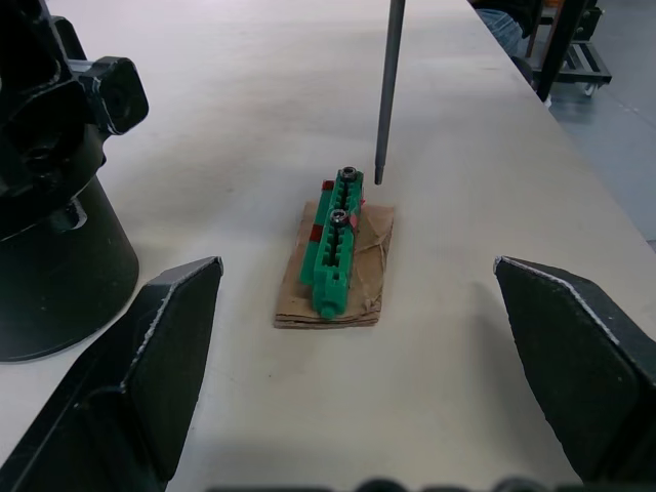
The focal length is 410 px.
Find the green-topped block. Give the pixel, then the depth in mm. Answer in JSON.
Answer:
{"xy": [337, 243], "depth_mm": 108}

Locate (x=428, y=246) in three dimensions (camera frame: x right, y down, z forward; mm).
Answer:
(31, 0, 125)

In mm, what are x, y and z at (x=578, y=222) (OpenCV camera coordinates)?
(82, -7, 131)

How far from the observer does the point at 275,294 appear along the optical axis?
0.374 feet

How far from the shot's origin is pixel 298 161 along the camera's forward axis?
0.530 feet

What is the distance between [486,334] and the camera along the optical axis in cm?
10.3

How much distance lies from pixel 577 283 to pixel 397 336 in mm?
44

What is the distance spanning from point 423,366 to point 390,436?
0.019 meters

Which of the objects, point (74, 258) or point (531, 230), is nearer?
point (74, 258)

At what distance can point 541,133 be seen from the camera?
17.3cm

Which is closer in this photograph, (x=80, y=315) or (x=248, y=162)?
(x=80, y=315)

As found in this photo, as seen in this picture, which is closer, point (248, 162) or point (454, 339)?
point (454, 339)

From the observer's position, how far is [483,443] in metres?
0.084

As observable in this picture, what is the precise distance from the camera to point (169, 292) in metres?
0.073

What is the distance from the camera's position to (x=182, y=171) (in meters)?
0.159

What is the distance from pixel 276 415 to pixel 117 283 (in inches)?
2.26

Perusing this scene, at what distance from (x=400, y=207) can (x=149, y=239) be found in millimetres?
84

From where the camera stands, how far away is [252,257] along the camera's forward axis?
0.408 ft
